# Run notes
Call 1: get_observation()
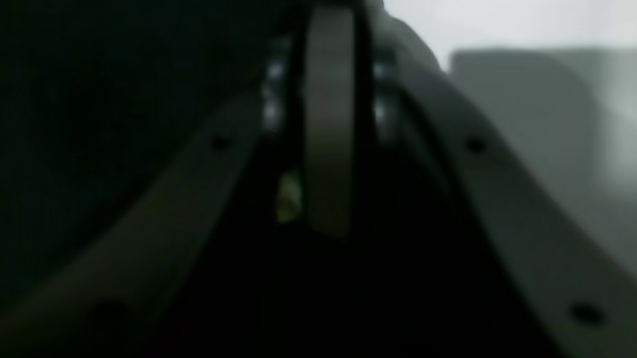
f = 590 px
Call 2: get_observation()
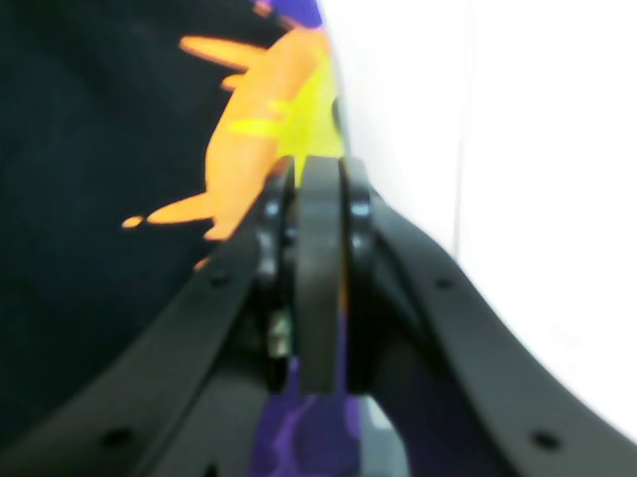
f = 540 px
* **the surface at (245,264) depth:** 88 millimeters.
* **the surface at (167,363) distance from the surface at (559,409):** 47 millimeters.
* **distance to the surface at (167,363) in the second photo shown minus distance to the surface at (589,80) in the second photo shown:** -101 millimeters.
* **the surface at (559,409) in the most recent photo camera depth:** 60 millimeters.
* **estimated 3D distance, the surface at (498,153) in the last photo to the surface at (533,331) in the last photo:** 58 millimeters.
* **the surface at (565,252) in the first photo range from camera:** 66 millimeters.
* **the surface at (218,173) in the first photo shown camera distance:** 83 millimeters.
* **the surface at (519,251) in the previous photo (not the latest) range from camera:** 67 millimeters.
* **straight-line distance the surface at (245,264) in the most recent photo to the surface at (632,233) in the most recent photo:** 135 millimeters.
